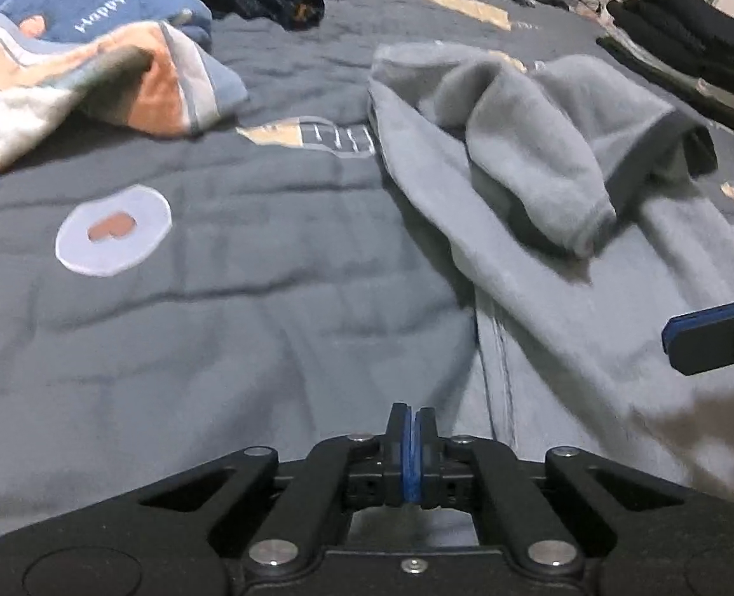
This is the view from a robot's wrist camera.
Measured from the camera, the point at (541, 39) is 77.6 cm away.
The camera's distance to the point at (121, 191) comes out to 25.0 cm.
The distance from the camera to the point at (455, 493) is 10.1 cm.
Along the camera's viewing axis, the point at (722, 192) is 47.1 cm out.
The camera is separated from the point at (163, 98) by 27.5 cm.
